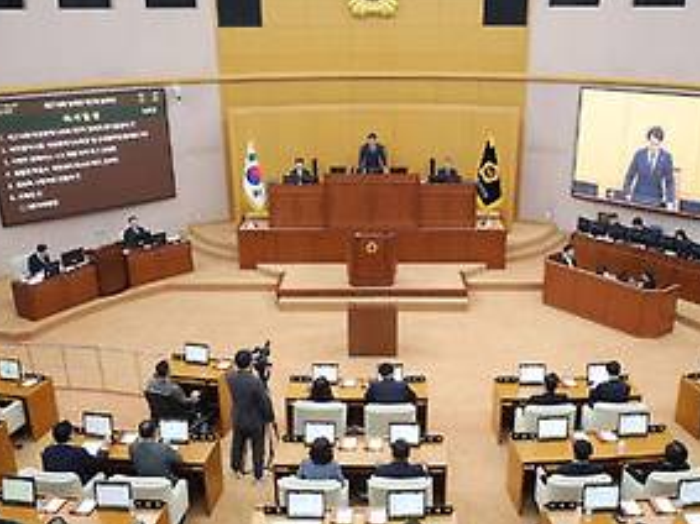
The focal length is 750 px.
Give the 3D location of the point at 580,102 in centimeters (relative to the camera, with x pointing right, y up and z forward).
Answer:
(535, 371, 1705)

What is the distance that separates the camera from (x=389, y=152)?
748 inches

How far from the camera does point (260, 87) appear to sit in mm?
18430

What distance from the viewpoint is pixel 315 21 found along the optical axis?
1817 cm

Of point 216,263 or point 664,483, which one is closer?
point 664,483

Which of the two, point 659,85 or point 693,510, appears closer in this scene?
point 693,510

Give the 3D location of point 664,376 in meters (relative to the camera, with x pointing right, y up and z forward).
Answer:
(5.05, -1.83, 11.90)

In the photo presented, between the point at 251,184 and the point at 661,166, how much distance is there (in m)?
9.10

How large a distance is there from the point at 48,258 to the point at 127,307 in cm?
179

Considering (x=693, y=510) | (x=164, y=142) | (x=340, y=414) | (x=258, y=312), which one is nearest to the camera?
(x=693, y=510)

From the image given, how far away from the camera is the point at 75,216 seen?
16603 mm

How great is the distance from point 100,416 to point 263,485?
6.91ft

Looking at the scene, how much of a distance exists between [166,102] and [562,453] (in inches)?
497

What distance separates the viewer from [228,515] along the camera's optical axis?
8.77 m

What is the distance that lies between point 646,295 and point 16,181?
12.6 metres

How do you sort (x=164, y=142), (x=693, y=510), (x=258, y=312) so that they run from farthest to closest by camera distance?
1. (x=164, y=142)
2. (x=258, y=312)
3. (x=693, y=510)

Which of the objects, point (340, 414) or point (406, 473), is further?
point (340, 414)

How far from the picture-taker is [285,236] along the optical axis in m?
16.1

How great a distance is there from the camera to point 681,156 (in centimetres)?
1563

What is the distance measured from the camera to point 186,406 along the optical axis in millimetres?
9584

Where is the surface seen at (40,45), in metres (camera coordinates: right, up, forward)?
(-6.43, 4.54, 15.80)

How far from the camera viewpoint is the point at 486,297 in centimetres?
1517

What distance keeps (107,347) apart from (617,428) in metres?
8.76
